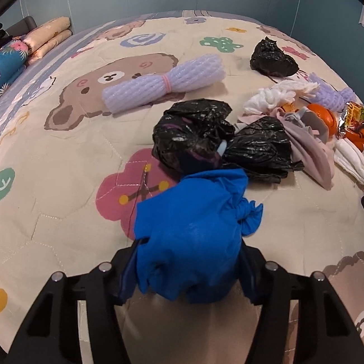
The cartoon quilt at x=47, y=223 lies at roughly 11.8 cm from the camera.
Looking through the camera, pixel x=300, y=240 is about 10.6 cm away.
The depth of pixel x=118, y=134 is 17.0 cm.
